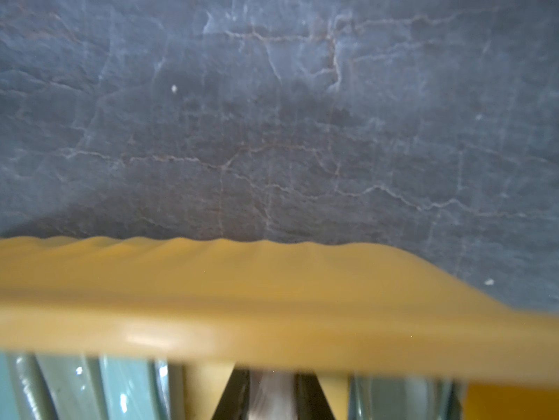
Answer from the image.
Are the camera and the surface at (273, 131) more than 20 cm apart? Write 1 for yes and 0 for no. 0
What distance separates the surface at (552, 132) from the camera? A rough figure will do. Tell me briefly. 8 cm, roughly.
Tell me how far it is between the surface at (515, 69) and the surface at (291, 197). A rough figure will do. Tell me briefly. 8 cm
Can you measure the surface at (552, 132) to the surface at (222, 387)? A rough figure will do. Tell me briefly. Roughly 14 cm in a straight line.
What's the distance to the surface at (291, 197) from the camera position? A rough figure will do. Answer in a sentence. It's about 9 cm away.
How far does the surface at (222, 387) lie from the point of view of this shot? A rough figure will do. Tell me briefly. Around 9 cm.
